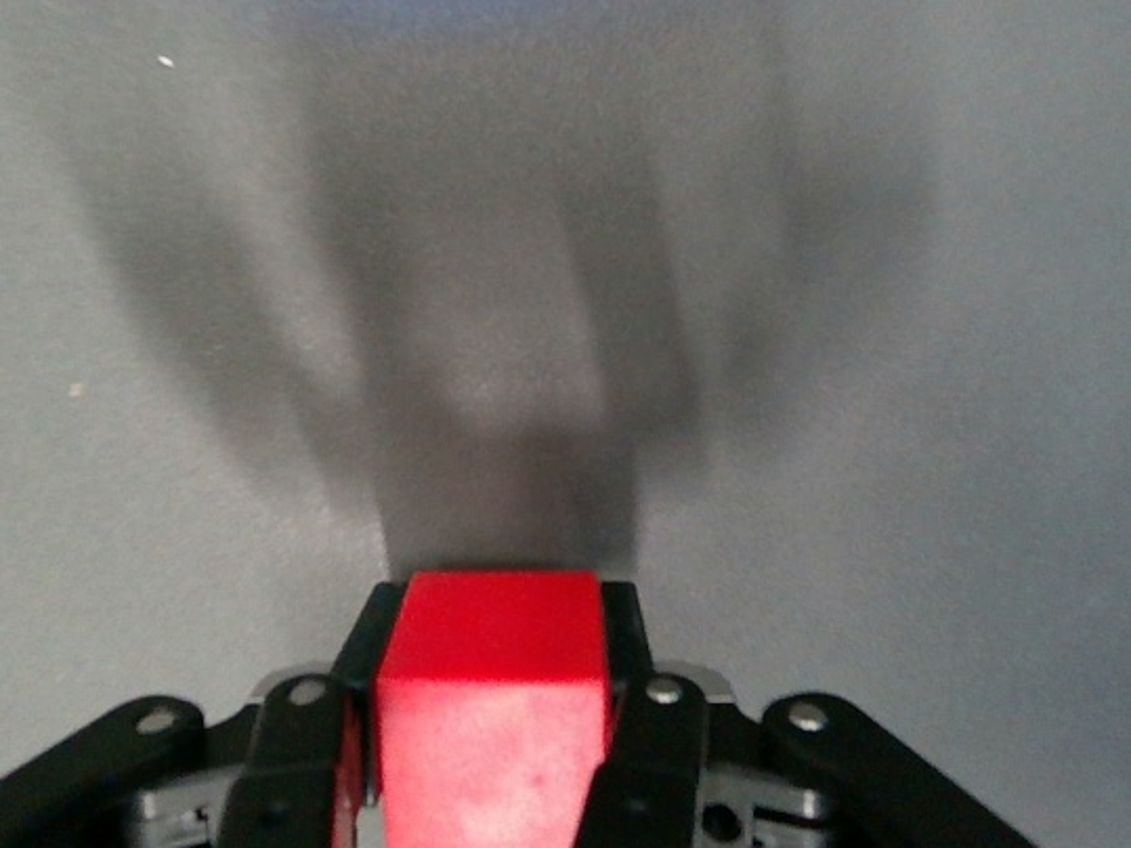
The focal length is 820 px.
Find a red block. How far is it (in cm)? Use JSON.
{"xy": [496, 666], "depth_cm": 12.3}
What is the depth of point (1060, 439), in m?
0.165
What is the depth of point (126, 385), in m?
0.147
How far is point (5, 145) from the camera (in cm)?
13.0
